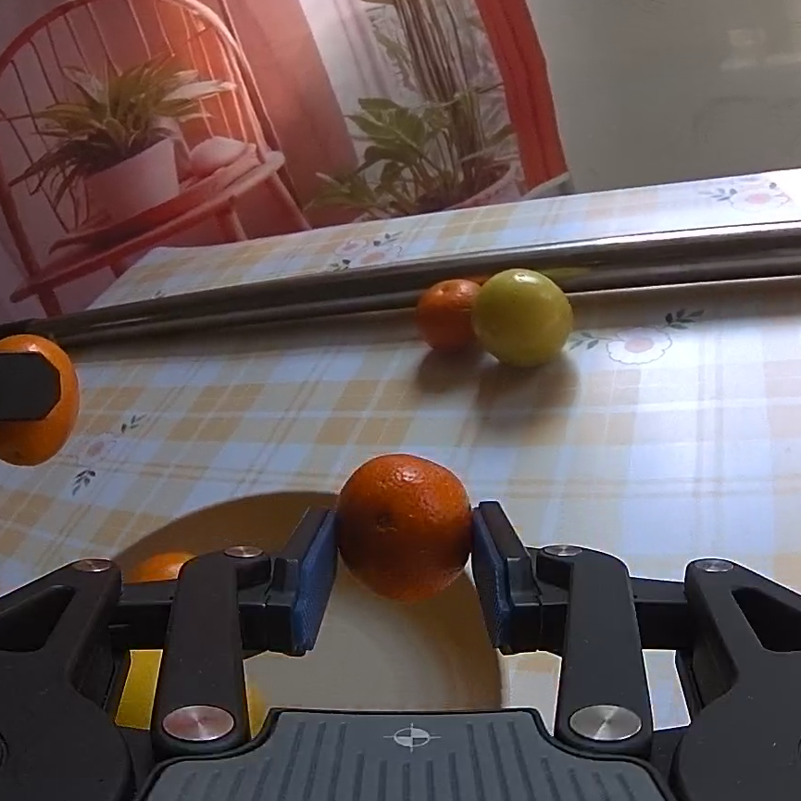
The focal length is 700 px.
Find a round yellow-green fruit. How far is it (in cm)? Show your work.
Location: (519, 315)
Edge pixels: (477, 295), (566, 340)
Apparent span = √((566 − 477)² + (340 − 295)²) = 100 px
Actual span ≈ 4.7 cm
Distance = focal length × actual span ÷ apparent span = 700 × 4.7 ÷ 100 = 32.9 cm
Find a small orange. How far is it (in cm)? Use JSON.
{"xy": [401, 511], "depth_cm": 13.4}
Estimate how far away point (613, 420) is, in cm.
28.7
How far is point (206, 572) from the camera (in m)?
0.095
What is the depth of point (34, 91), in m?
0.827
